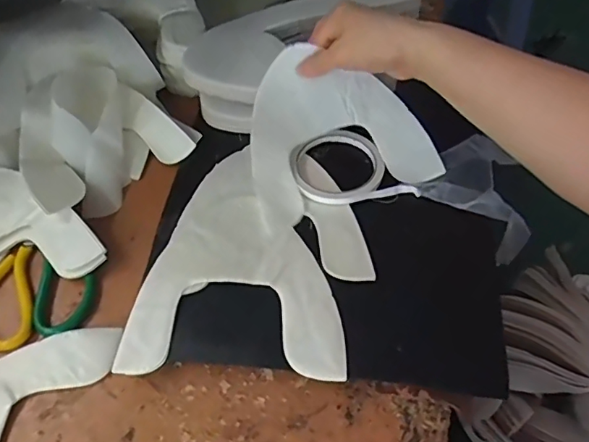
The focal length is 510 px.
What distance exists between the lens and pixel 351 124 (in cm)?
50.2

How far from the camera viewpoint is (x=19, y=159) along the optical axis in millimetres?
524

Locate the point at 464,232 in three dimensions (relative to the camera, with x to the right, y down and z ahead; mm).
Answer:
(154, 10, 459)

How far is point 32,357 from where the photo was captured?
0.430 meters

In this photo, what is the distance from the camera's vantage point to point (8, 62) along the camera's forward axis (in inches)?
21.64

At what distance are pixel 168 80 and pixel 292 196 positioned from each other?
23.7 centimetres

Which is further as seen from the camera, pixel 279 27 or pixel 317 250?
pixel 279 27

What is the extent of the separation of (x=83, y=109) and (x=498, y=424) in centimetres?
86.4

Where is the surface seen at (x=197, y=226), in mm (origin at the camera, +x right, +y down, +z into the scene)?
(-90, 5, 468)

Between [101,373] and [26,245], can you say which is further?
[26,245]

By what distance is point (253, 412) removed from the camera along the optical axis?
1.321 ft

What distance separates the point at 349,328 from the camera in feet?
1.351

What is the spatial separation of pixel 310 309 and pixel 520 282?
762mm

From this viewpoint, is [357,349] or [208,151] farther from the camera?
[208,151]

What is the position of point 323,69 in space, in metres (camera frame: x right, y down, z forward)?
(0.027, -0.141, 0.474)

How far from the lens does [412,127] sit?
19.32 inches

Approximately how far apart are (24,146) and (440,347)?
1.489 ft

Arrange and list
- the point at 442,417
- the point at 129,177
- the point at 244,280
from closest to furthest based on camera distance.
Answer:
the point at 442,417
the point at 244,280
the point at 129,177

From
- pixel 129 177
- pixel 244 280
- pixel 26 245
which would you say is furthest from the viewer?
pixel 129 177

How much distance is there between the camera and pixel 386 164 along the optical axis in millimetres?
502

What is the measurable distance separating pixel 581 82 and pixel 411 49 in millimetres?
129

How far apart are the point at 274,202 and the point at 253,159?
50 mm

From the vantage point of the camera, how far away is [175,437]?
1.298 ft
